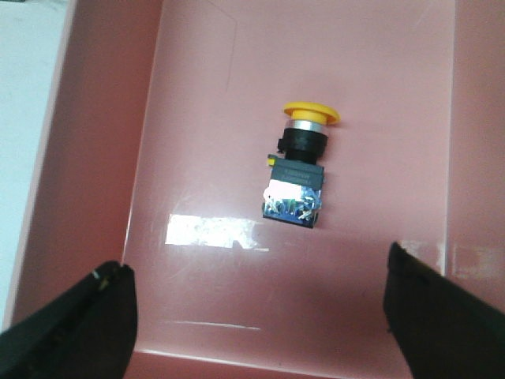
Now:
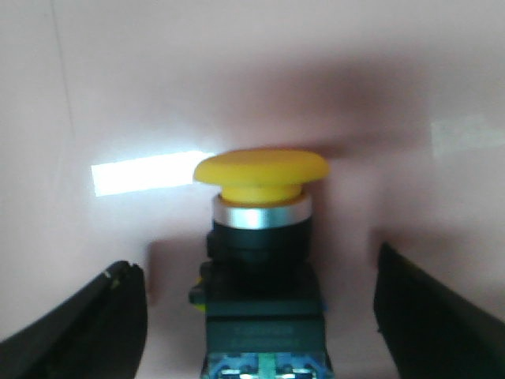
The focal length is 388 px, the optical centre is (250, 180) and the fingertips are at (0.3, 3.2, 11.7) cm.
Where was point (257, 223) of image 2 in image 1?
[306, 127]
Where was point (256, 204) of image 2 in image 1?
[307, 119]
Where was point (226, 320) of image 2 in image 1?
[282, 167]
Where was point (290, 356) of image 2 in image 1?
[305, 189]
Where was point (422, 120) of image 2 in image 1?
[385, 118]
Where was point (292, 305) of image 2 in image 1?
[311, 166]
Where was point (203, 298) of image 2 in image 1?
[274, 156]
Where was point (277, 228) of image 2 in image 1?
[313, 131]
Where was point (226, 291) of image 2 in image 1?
[284, 156]
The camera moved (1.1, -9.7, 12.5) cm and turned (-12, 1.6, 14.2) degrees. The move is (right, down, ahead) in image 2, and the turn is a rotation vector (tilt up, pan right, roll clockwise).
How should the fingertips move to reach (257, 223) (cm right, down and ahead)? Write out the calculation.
In image 1: (306, 127)
Lens distortion: small
Corrected for the turn = (306, 127) rotated by (12, -1.6, -14.2) degrees = (272, 30)
Parallax in y = 30 − 223 = -193 px
Pixels from centre = 30 − 180 = -150 px
Depth = (focal length × move down − pixels from centre × move ahead) ÷ parallax = (388 × (-9.7) − (-150) × 12.5) ÷ (-193) = (-3763.6 − (-1875)) ÷ (-193) = -1888.6 ÷ (-193) = 9.8 cm
Right of the camera = (x − centre x) × depth ÷ focal length = (257 − 250) × 9.8 ÷ 388 = 0.2 cm
Down from the camera = (y − centre y) × depth ÷ focal length = (223 − 180) × 9.8 ÷ 388 = 1.1 cm
Offset = (right, down, depth) − fingertips = (0.2, 1.1, 9.8) − (0.3, 3.2, 11.7) = (-0.1, -2.1, -1.9) cm
Between the fingers? no
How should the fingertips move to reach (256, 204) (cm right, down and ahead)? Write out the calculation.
In image 1: (307, 119)
Lens distortion: small
Corrected for the turn = (307, 119) rotated by (12, -1.6, -14.2) degrees = (271, 21)
Parallax in y = 21 − 204 = -183 px
Pixels from centre = 21 − 180 = -159 px
Depth = (focal length × move down − pixels from centre × move ahead) ÷ parallax = (388 × (-9.7) − (-159) × 12.5) ÷ (-183) = (-3763.6 − (-1987.5)) ÷ (-183) = -1776.1 ÷ (-183) = 9.7 cm
Right of the camera = (x − centre x) × depth ÷ focal length = (256 − 250) × 9.7 ÷ 388 = 0.1 cm
Down from the camera = (y − centre y) × depth ÷ focal length = (204 − 180) × 9.7 ÷ 388 = 0.6 cm
Offset = (right, down, depth) − fingertips = (0.1, 0.6, 9.7) − (0.3, 3.2, 11.7) = (-0.2, -2.6, -2.0) cm
Between the fingers? no
